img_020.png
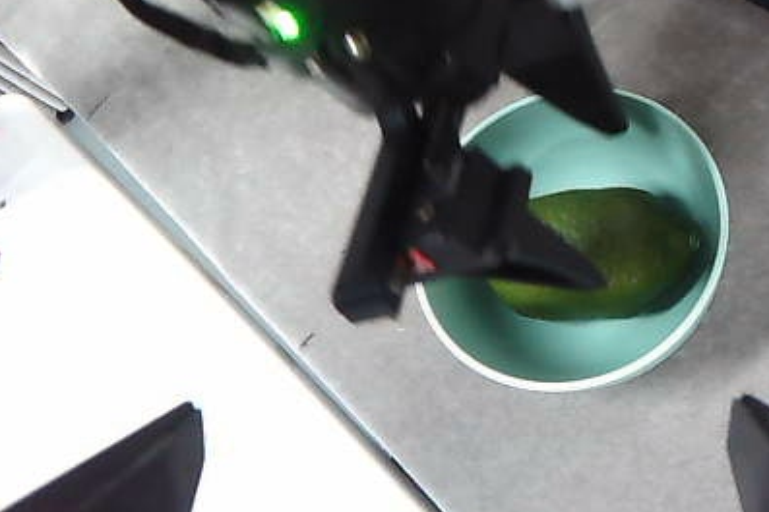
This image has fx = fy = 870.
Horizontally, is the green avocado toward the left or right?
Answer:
right
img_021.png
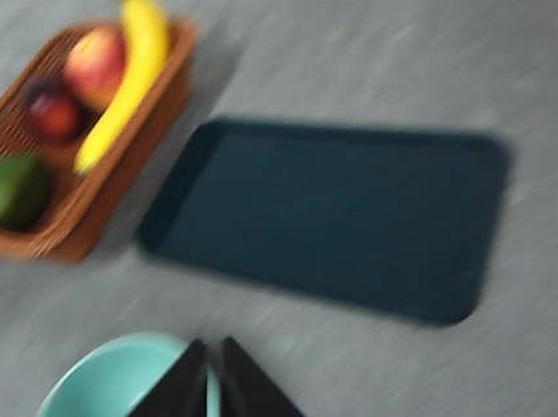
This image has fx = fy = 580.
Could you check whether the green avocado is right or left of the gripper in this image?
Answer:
left
